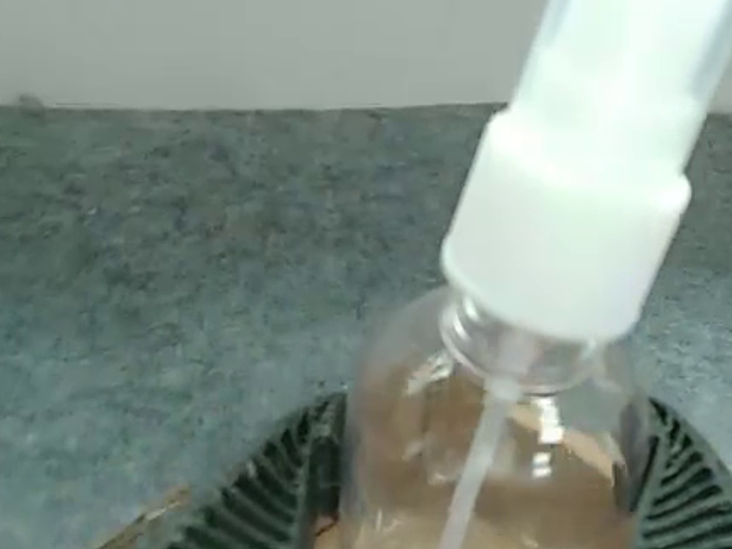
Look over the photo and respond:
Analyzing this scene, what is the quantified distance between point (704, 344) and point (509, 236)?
17.1cm

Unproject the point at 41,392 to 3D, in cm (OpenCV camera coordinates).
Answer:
(-8.1, 3.0, 20.4)

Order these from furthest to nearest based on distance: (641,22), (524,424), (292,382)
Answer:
(292,382) → (524,424) → (641,22)

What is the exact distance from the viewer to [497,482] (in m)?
0.092

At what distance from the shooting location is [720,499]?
0.092 m

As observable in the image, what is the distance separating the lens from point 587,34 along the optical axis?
64 mm

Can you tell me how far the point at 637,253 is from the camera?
71mm

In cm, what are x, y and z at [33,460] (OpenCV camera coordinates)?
(-7.7, 4.3, 19.0)

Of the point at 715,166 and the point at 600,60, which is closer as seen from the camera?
the point at 600,60

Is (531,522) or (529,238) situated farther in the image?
(531,522)

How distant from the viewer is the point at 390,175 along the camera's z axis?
10.63 inches

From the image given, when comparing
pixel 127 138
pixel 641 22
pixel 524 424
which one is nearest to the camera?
pixel 641 22

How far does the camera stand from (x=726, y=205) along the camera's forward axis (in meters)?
0.265

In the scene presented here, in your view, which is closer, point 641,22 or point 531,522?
point 641,22

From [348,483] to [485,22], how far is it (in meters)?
0.213

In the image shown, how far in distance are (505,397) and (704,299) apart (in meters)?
0.171

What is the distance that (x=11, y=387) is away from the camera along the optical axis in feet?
0.672

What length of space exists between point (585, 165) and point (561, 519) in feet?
0.163

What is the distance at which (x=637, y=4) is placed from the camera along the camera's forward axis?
0.061 meters

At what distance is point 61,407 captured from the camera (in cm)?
20.1

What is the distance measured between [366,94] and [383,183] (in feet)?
0.154

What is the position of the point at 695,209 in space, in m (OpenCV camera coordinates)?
(0.118, -0.023, 0.263)

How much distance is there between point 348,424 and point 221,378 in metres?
0.104
